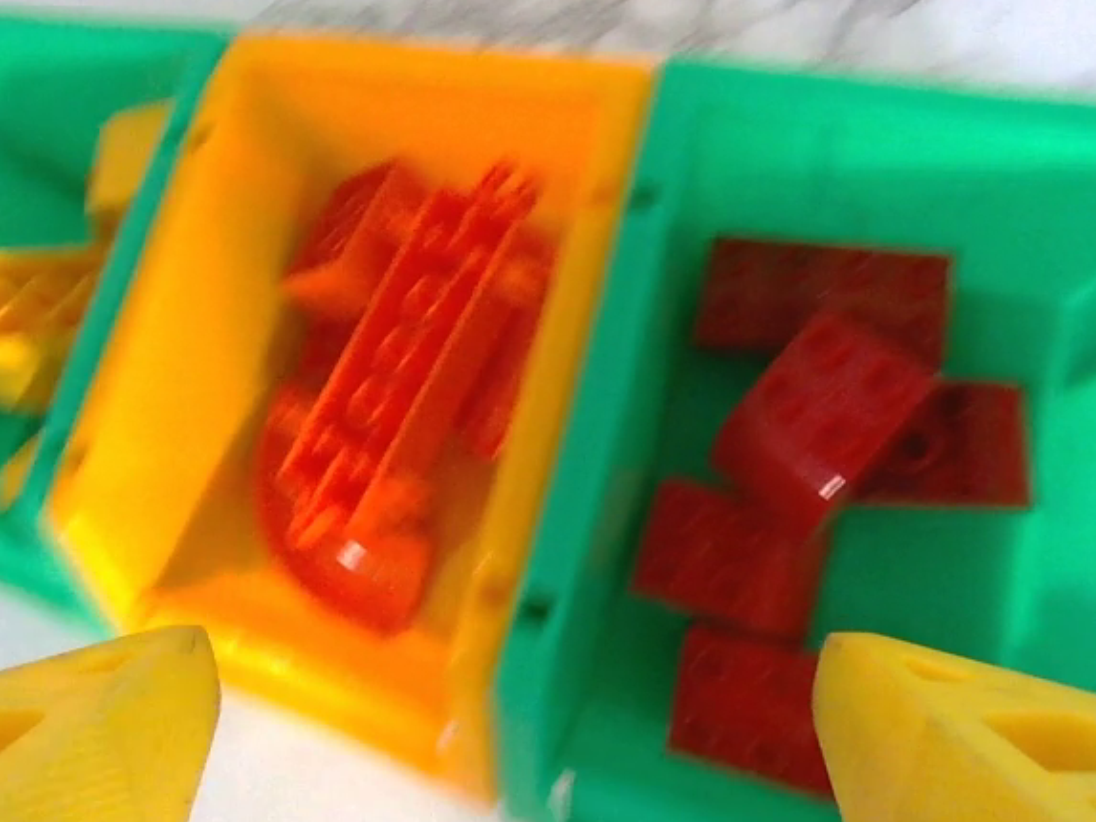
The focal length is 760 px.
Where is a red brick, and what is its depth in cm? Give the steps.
Position in the image: (819, 431)
Opposite edges: (755, 499), (885, 338)
Size in pixels = √((885 - 755)² + (499 - 338)²) = 207 px
Real size ≈ 5.0 cm
Depth = focal length · real size / size in pixels = 760 · 5.0 / 207 = 18.4 cm
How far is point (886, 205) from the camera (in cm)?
18.1
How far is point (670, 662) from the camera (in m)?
0.208
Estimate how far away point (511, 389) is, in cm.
21.0
